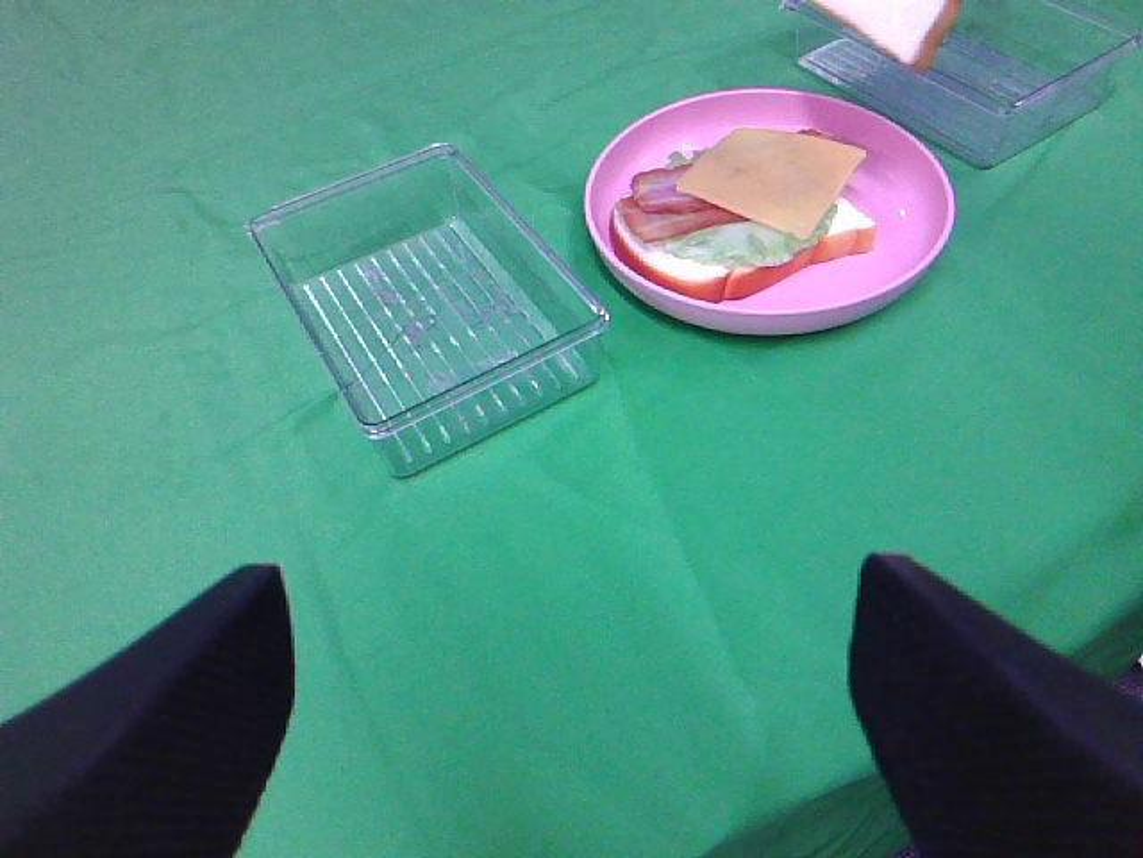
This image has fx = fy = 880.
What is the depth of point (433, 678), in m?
0.370
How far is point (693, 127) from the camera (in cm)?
58.4
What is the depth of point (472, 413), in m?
0.432
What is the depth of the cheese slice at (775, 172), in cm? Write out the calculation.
Real size ≈ 8.5 cm
Edge pixels: (709, 148), (838, 196)
Apparent size = √((838 - 709)² + (196 - 148)²) = 138 px
Distance = focal length · real size / apparent size = 880 · 8.5 / 138 = 54.2 cm
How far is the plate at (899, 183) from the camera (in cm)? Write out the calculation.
Real size ≈ 20.7 cm
Edge pixels: (586, 210), (954, 210)
Apparent size = 954 - 586 = 368 px
Distance = focal length · real size / apparent size = 880 · 20.7 / 368 = 49.5 cm
